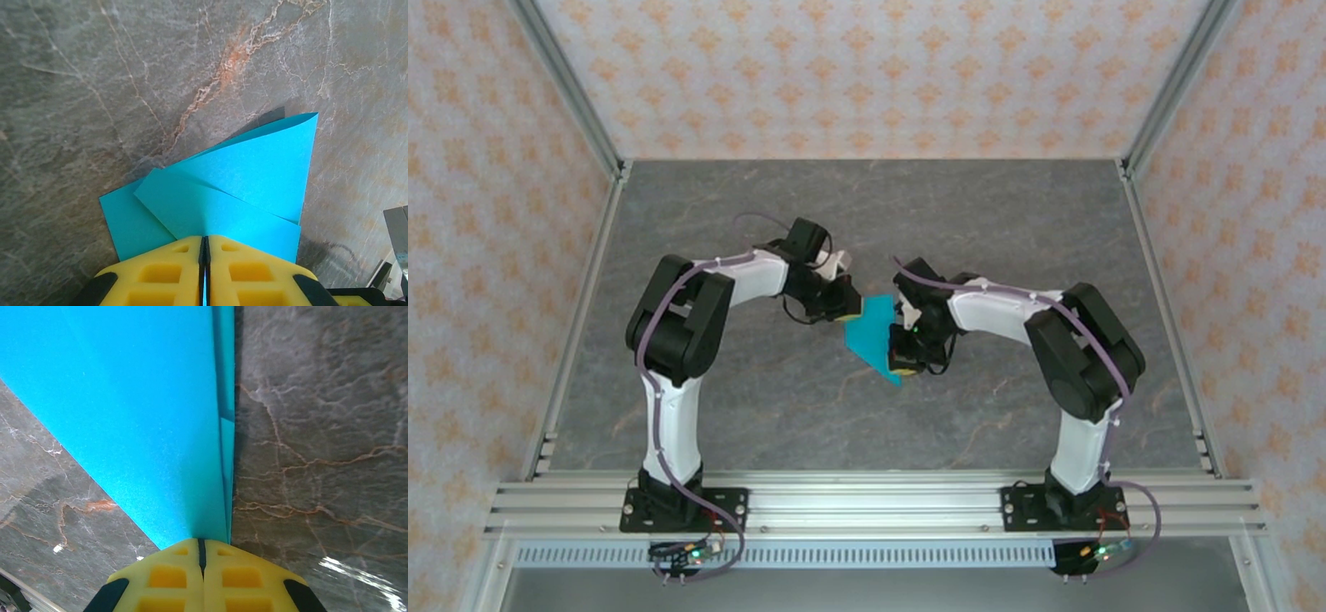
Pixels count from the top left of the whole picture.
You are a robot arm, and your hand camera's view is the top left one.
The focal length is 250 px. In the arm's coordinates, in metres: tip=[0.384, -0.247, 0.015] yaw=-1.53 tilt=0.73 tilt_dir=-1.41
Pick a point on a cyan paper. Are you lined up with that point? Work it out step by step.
Cyan paper: at (255, 172)
Going straight down, the gripper lands at: (201, 244)
Gap right in the image ≈ 0.024 m
Gap up in the image ≈ 0.024 m
Image right, in the arm's axes = (cos(yaw), sin(yaw)) = (cos(-1.53), sin(-1.53)) = (0.041, -0.999)
Image up, in the arm's axes = (-sin(yaw), cos(yaw)) = (0.999, 0.041)
Move = gap right × image right + gap up × image up = 0.024 × (0.041, -0.999) + 0.024 × (0.999, 0.041) = (0.025, -0.023) m
Target = tip + move = (0.384, -0.247) + (0.025, -0.023) = (0.409, -0.270) m
Length of the move = √(0.025² + (-0.023)²) = 0.034 m
Lined up (within 0.02 m)? 0.034 ≥ 0.02, so no
